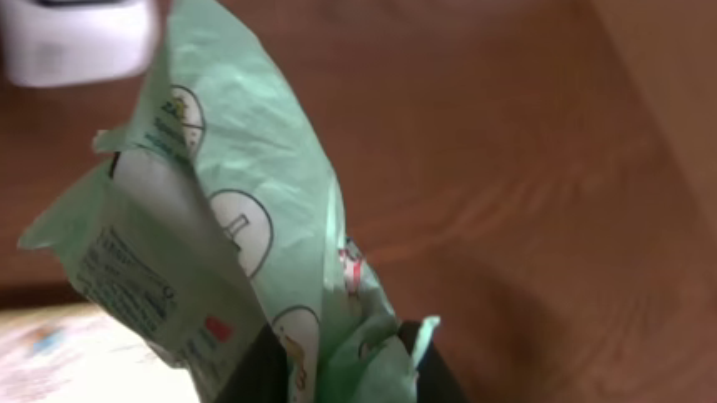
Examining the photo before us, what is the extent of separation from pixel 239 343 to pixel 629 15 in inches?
35.34

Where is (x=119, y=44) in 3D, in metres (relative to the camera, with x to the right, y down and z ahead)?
(-0.157, -0.103, 0.340)

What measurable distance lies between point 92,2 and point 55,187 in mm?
120

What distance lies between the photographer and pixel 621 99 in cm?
79.7

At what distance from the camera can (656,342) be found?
65.3 cm

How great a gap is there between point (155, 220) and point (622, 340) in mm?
623

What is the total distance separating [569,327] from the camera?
22.68 inches

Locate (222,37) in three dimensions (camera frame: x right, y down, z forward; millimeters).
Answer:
(-28, -33, 106)

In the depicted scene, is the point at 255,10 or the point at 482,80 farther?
the point at 482,80

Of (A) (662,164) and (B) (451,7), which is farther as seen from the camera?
(A) (662,164)

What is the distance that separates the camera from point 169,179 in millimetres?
109

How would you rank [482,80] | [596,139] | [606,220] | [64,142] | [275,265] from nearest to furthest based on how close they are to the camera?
[275,265], [64,142], [482,80], [606,220], [596,139]

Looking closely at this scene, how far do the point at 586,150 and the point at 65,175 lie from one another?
0.601 m

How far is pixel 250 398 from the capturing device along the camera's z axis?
7.1 cm

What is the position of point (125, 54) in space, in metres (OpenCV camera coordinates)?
(-0.159, -0.100, 0.354)

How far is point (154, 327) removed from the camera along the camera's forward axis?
12.4 cm

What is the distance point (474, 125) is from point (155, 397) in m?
0.421

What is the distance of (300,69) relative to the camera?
0.480 meters

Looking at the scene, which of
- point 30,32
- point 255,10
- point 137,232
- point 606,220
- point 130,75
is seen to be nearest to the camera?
point 137,232

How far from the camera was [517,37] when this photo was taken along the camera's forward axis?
2.285 feet

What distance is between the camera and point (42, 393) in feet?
0.891

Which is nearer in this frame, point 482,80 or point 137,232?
point 137,232

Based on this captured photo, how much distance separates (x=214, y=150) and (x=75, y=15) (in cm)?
28.3
